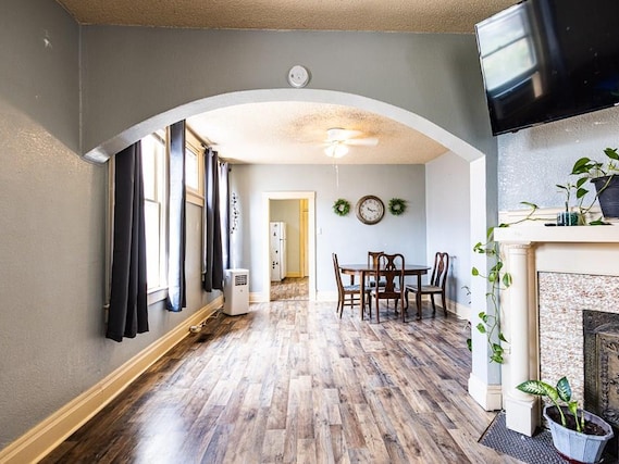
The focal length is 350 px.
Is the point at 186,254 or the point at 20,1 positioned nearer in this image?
the point at 20,1

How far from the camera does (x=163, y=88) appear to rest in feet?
7.17

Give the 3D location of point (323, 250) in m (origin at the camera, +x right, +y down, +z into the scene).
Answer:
(0.26, 0.34, 6.39)

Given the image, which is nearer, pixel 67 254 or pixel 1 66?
pixel 1 66

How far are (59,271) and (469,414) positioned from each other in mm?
2615

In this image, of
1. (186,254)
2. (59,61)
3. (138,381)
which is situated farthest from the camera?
(186,254)

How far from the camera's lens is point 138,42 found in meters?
2.21

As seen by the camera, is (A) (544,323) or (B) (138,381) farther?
(B) (138,381)

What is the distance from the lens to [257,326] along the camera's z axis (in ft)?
15.1

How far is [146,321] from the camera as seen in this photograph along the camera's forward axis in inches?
110

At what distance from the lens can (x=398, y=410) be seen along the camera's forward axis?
230 centimetres

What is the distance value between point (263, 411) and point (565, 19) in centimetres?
272

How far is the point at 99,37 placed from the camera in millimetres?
2198

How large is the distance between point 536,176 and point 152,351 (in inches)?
131

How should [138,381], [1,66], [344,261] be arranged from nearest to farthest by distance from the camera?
[1,66]
[138,381]
[344,261]

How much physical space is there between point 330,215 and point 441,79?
4185 millimetres

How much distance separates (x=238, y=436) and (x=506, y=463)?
142cm

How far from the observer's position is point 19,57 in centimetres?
171

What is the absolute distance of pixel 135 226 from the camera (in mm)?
2653

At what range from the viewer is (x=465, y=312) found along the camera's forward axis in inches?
194

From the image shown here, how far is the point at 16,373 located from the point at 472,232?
2733 mm

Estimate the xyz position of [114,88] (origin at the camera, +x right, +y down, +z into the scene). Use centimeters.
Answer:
(-120, -88, 218)

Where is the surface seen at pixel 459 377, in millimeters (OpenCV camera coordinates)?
(1210, 1174, 2819)
